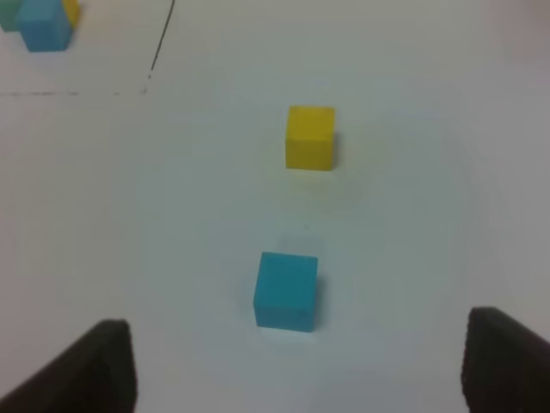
**Question:** Camera-to-yellow cube located at <309, 137> range? Reply in plain English.
**Answer:** That's 429 mm.

**Question:** What direction, left or right, puts the gripper in line with the yellow cube located at <309, 137>? Reply in plain English.
**Answer:** Looks like right.

**Question:** Teleop check — nudging the hand 500 mm forward, would it still be short of the sky-blue cube located at <285, 290>?
**Answer:** Nope.

